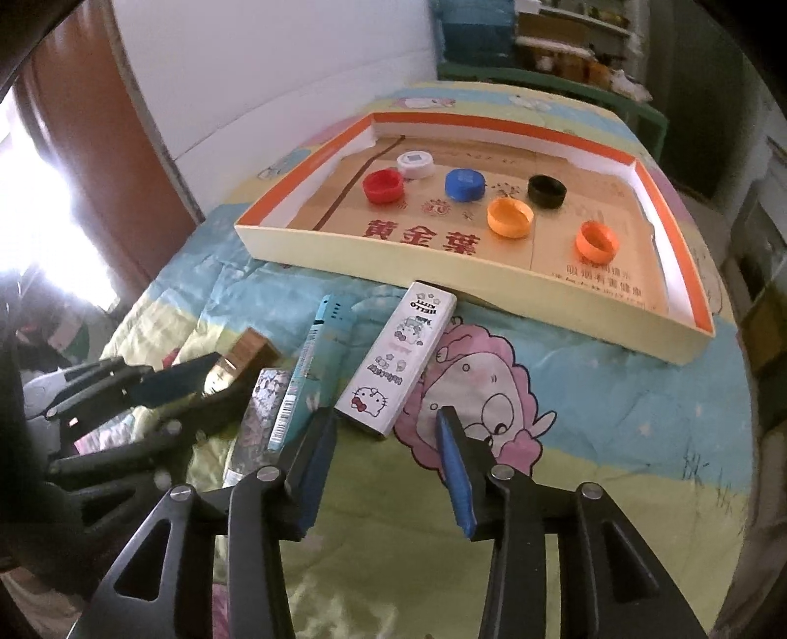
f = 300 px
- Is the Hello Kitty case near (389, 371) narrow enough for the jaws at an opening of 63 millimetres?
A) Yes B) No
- A)
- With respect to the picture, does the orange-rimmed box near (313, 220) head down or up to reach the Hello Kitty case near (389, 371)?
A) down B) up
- A)
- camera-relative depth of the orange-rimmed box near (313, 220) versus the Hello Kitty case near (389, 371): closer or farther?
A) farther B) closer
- A)
